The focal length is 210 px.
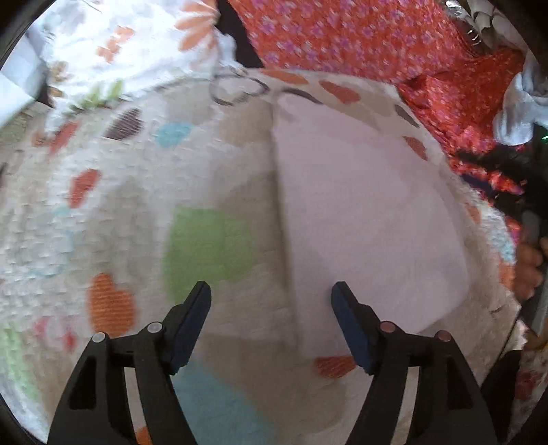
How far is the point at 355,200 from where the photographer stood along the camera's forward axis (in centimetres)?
19.2

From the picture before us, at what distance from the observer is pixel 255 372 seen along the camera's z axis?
126 millimetres

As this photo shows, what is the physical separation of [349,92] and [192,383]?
1.664 ft

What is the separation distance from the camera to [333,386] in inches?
4.90

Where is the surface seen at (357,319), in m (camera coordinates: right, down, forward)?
(0.038, 0.040, 0.081)

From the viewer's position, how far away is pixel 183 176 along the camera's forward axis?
20.3 centimetres

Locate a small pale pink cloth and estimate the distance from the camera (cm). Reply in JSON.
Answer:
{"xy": [360, 212], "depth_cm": 18.7}

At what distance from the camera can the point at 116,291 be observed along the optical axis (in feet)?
0.458

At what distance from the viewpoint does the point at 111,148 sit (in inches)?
8.58

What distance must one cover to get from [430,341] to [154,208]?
228 millimetres

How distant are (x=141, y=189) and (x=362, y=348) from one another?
0.762ft

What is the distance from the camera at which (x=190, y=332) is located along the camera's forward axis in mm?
80

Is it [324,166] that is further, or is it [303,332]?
[324,166]

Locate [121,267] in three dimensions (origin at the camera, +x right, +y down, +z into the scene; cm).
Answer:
(-13.4, 3.4, 15.1)

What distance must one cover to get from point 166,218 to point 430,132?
0.558 meters

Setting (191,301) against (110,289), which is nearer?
(191,301)

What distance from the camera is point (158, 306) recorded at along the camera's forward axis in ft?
0.464

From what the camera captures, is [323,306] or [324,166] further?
[324,166]
